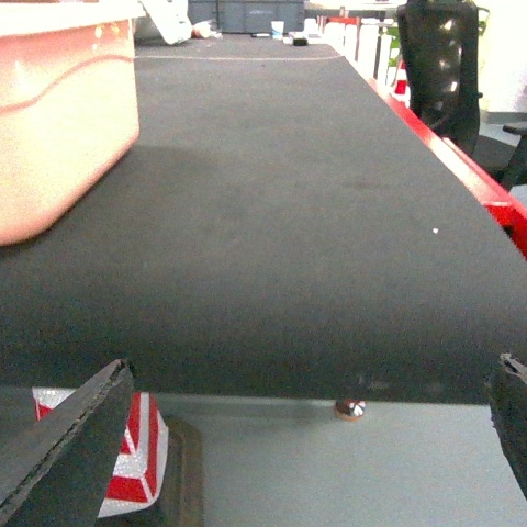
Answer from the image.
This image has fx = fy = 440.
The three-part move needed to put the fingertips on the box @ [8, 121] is 17 centimeters to the left, 2 centimeters up and 20 centimeters forward.
